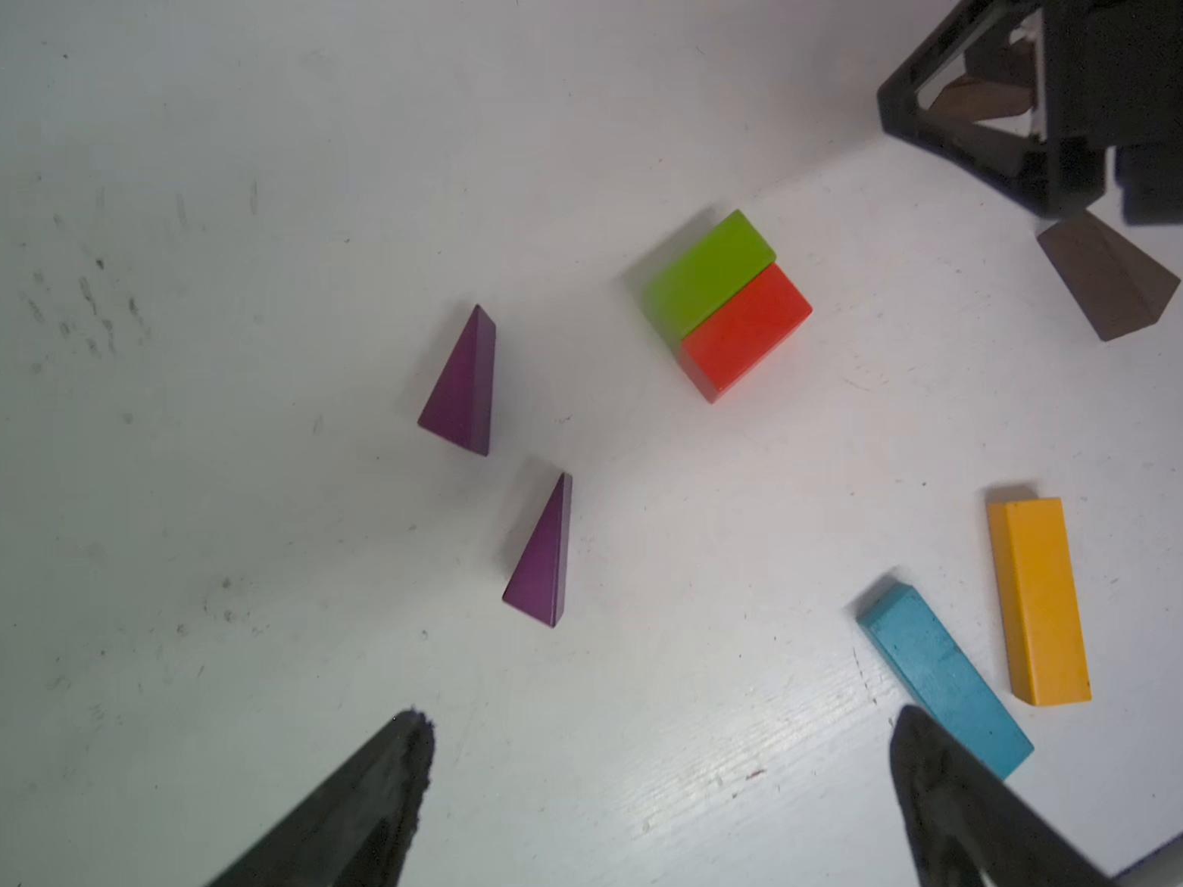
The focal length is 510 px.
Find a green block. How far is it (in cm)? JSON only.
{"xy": [708, 275], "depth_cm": 23.9}
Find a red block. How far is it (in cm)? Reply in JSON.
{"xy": [764, 313], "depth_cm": 23.8}
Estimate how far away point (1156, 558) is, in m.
0.262
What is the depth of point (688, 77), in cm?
28.1
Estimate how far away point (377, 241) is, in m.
0.265
